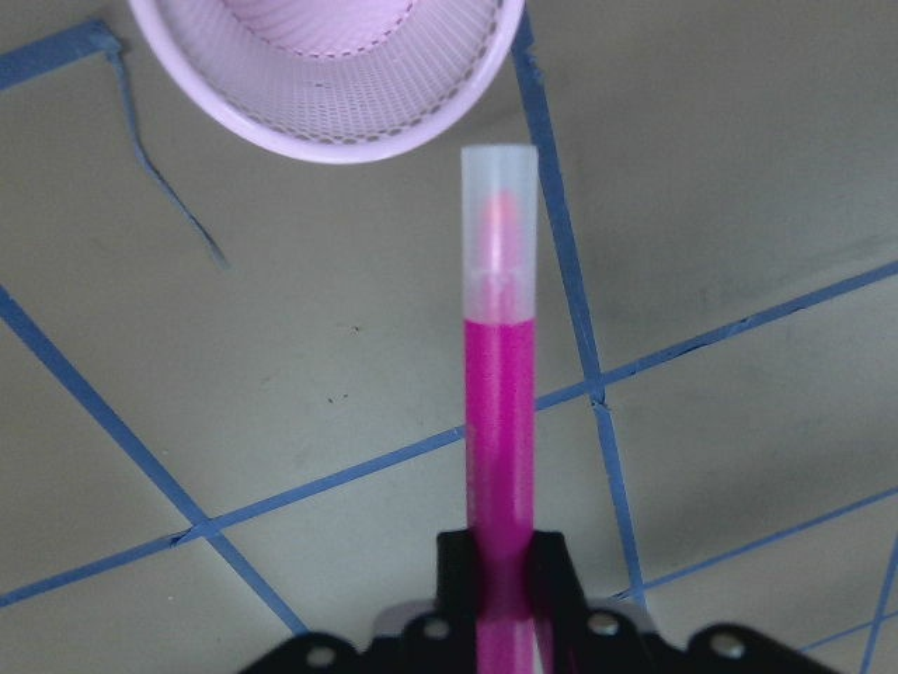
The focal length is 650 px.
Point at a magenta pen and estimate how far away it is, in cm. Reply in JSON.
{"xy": [497, 172], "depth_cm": 13.4}
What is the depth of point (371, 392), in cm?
34.5
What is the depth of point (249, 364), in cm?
31.8
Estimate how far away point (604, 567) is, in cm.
49.3
